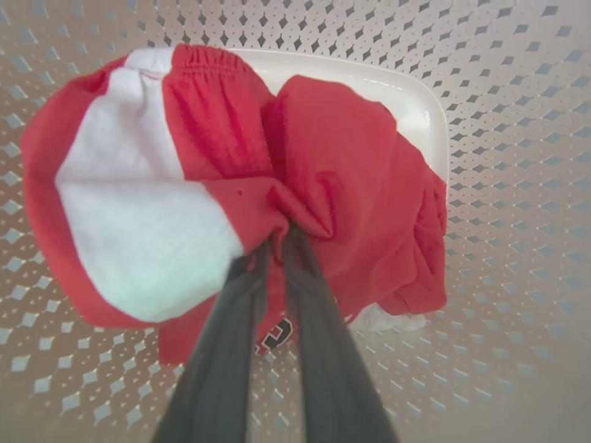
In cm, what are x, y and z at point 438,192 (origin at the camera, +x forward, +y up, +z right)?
(23.9, 2.3, 11.1)

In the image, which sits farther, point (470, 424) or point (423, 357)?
point (423, 357)

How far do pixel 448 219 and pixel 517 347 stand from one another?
0.106m

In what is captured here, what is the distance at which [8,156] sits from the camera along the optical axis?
0.121 m

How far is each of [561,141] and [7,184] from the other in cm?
28.1

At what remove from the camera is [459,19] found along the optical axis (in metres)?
0.165

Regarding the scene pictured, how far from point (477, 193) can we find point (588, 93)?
89mm

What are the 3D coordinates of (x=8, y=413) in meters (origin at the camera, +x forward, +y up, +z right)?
(0.102, -0.071, -0.105)

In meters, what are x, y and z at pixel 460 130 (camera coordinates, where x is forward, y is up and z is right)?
(0.234, 0.071, 0.127)

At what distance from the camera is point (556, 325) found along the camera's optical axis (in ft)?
0.542

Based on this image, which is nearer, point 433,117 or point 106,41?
point 106,41

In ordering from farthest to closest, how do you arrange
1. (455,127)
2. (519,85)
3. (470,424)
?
1. (455,127)
2. (519,85)
3. (470,424)

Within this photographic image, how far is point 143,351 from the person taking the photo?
16.5cm

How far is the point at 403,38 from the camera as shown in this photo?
0.615 ft

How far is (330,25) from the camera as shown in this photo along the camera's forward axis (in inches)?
7.15

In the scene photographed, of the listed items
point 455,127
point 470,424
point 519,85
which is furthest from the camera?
point 455,127

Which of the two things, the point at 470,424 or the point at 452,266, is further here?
the point at 452,266

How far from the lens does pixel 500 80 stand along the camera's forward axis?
190 mm

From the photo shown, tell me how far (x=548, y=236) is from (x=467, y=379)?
0.313ft

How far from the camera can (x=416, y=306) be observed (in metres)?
0.210

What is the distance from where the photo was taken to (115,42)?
0.162 metres

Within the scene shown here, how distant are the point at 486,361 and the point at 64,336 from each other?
22.7cm

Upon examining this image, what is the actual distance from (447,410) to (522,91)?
0.187 meters
